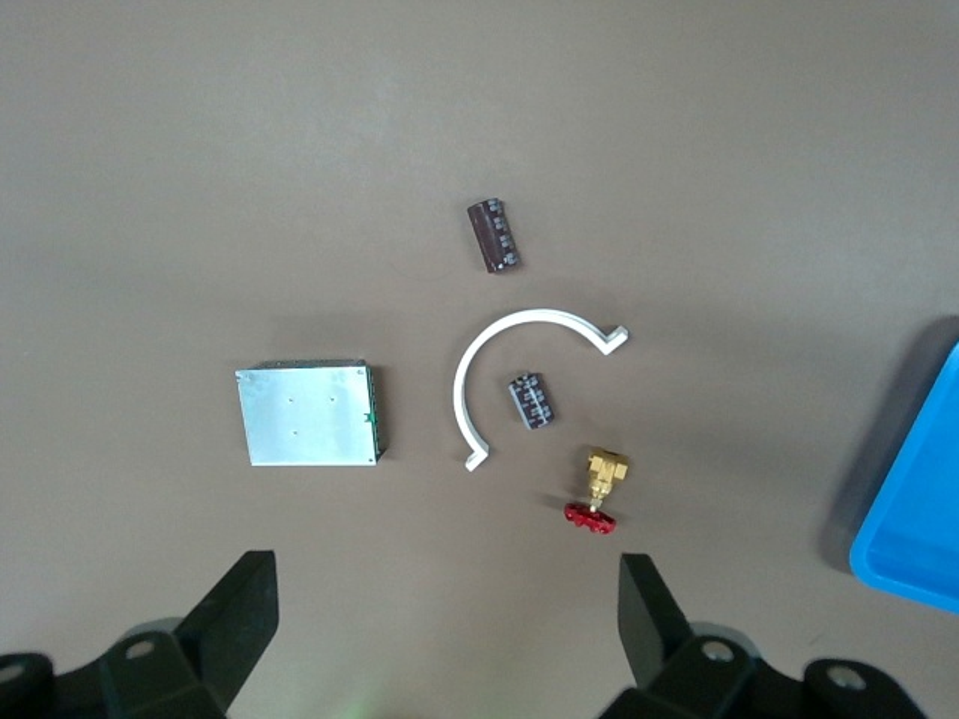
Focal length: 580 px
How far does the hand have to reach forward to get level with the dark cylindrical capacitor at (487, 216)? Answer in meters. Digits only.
0.357
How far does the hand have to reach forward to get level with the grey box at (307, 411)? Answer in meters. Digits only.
0.391
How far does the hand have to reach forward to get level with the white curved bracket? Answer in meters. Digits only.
0.364
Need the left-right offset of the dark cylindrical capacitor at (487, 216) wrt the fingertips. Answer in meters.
right: 0.013
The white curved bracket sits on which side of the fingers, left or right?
right
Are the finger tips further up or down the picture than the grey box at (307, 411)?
down
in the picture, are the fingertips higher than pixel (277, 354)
no
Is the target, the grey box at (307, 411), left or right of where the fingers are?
left
